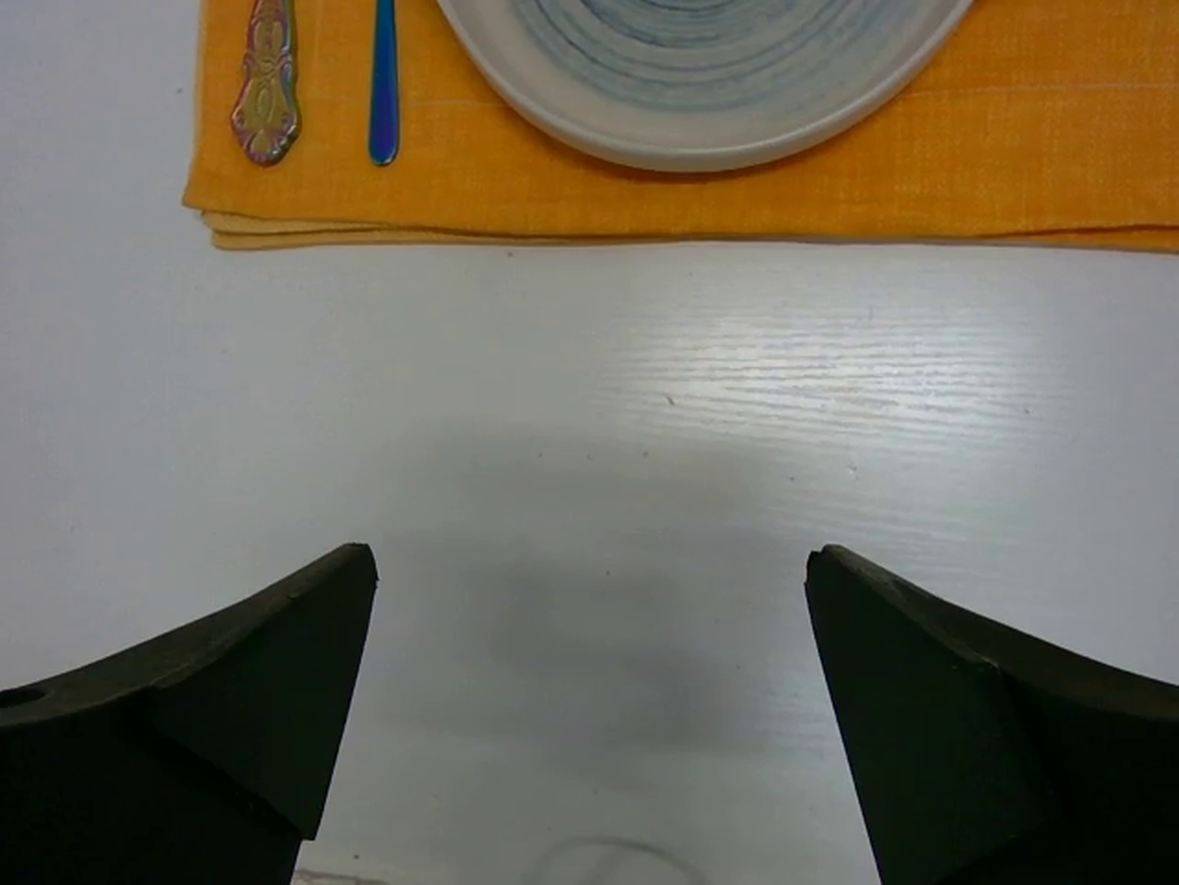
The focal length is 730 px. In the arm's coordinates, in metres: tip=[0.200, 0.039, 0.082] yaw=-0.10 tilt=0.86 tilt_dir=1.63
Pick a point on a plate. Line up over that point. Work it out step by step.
Plate: pixel (649, 83)
Where the gripper would land: (647, 510)
Offset right in the picture ~ 0.003 m
Offset up in the picture ~ 0.140 m
Picture right, in the arm's axes = (cos(yaw), sin(yaw)) = (cos(-0.10), sin(-0.10)) = (0.995, -0.100)
Picture up, in the arm's axes = (-sin(yaw), cos(yaw)) = (0.100, 0.995)
Move = offset right * picture right + offset up * picture up = 0.003 * (0.995, -0.100) + 0.140 * (0.100, 0.995) = (0.017, 0.139) m
New position = tip + move = (0.200, 0.039) + (0.017, 0.139) = (0.217, 0.178) m
Distance to move = sqrt(0.017**2 + 0.139**2) = 0.140 m
Already lined up (within 0.02 m)? 0.140 >= 0.02, so no
